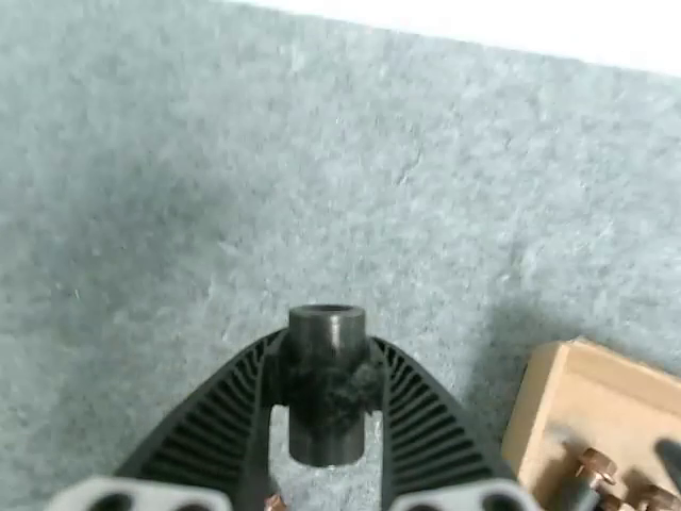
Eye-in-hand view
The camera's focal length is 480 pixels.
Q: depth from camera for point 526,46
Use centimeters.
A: 32.6
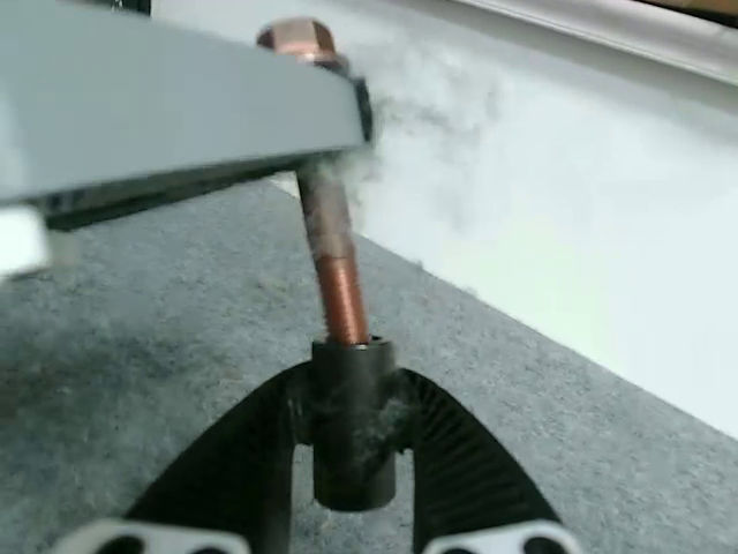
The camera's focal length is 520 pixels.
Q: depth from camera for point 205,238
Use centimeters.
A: 45.1
